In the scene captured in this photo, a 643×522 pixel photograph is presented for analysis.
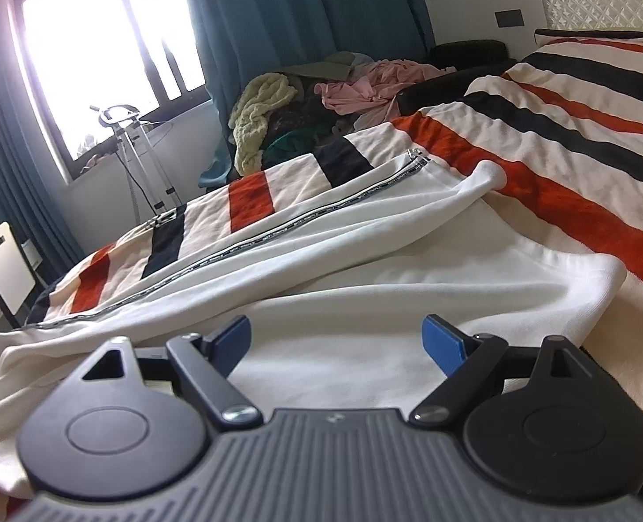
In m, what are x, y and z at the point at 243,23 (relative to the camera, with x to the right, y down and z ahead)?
(-0.426, -1.224, 1.350)

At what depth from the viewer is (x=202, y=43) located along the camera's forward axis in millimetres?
1339

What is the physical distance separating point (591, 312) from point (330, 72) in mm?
1526

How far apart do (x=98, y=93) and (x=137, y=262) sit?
5.277 feet

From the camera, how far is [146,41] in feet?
4.59

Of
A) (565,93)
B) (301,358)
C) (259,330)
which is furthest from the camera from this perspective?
(565,93)

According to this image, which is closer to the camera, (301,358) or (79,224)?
(301,358)

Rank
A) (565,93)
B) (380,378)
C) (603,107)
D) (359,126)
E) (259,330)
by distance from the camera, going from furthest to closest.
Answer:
(359,126) > (565,93) > (603,107) > (259,330) > (380,378)

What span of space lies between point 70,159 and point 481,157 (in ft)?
7.11

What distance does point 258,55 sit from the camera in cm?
145.7

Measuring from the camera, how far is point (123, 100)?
154.5 cm

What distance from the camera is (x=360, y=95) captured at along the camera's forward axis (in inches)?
49.63

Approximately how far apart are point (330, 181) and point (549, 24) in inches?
46.69

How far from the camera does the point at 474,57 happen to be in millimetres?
1321

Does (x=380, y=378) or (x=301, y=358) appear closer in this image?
(x=380, y=378)

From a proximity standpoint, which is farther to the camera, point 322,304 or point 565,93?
point 565,93

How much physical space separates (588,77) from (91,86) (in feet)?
7.77

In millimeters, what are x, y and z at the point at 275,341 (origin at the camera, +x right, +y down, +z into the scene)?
(-47, 81, 320)

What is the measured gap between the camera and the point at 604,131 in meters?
0.42

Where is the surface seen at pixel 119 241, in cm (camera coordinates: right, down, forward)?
(-50.9, -4.2, 71.1)

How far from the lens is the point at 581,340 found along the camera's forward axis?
176 millimetres

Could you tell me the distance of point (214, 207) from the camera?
0.69 metres

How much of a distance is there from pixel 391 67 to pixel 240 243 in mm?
1225
